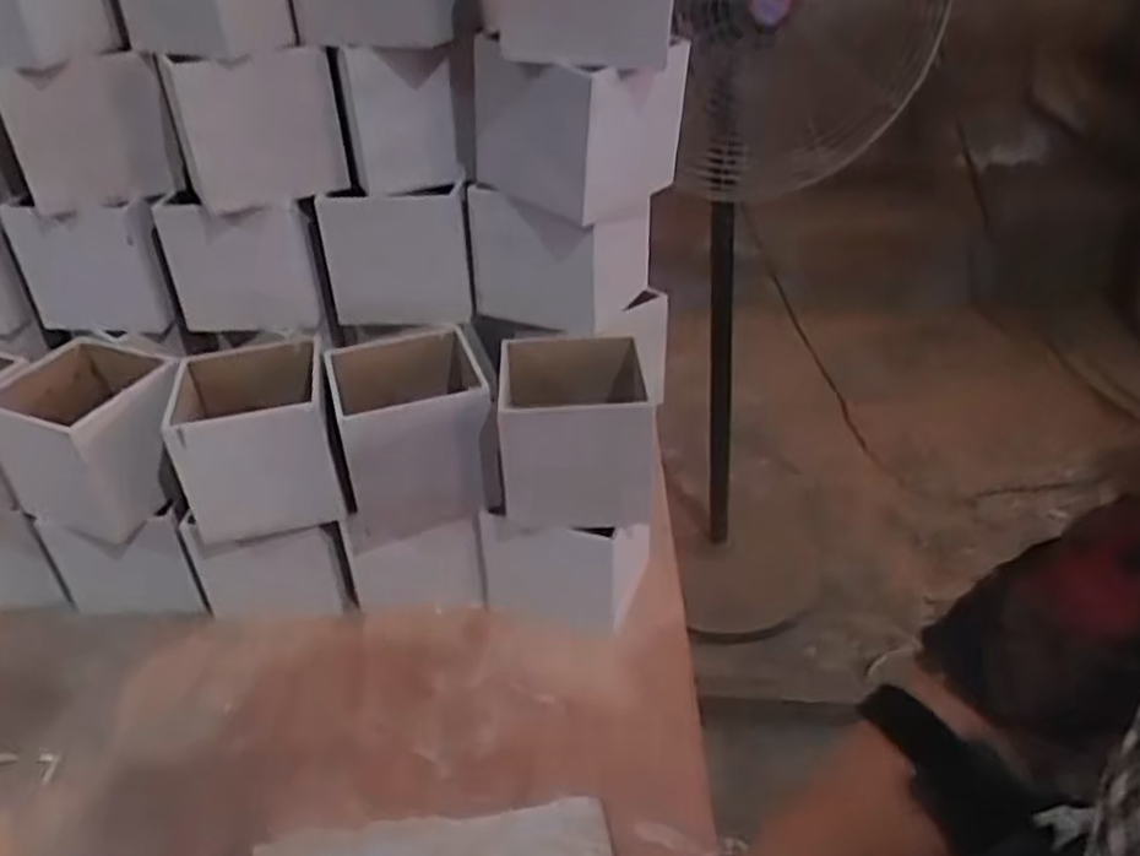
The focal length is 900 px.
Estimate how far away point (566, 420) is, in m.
0.648
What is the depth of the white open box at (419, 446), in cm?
72.2
